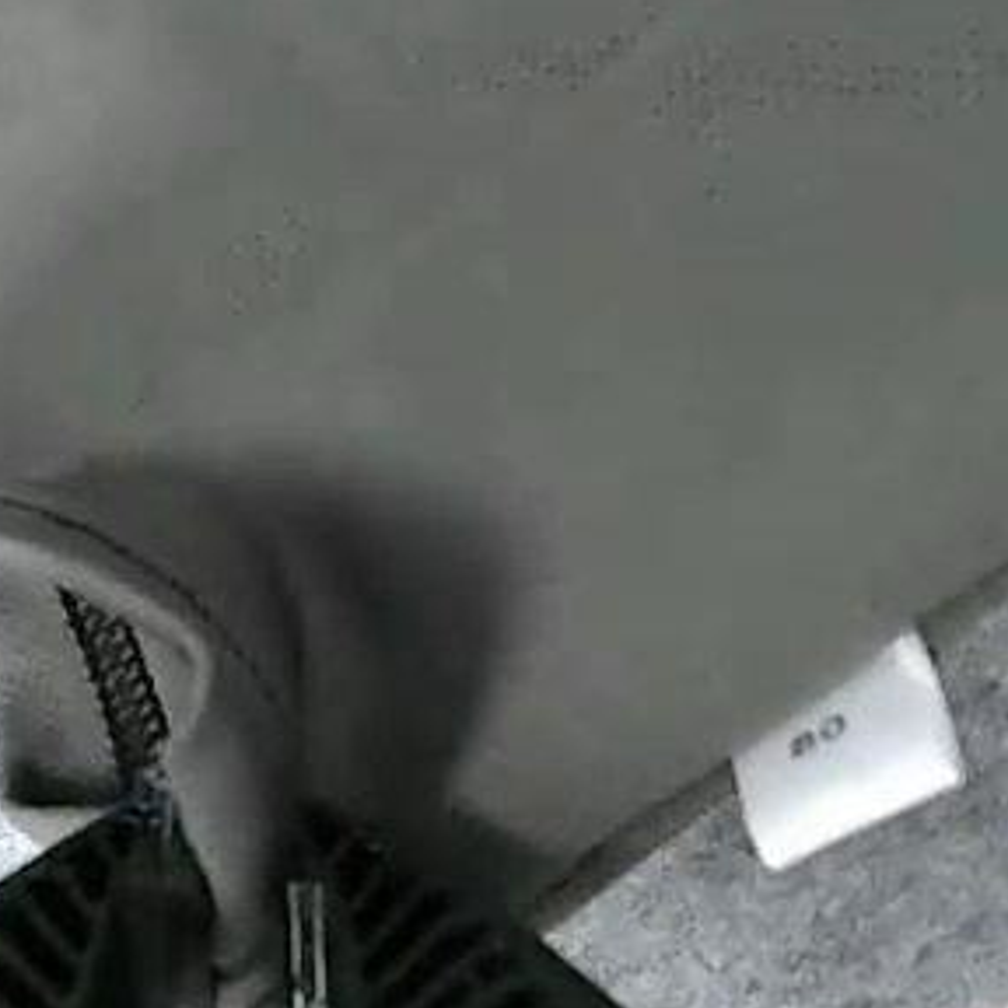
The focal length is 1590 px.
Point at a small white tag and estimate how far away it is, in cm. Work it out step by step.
Position in the image: (841, 757)
Endpoints: (817, 700), (876, 823)
Size in the image = √((876 − 817)² + (823 − 700)²) = 136 px
Real size ≈ 1.6 cm
Depth = focal length × real size / size in the image = 1590 × 1.6 / 136 = 18.7 cm
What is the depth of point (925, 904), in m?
0.208
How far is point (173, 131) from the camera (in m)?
0.167
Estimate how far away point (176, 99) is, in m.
0.165
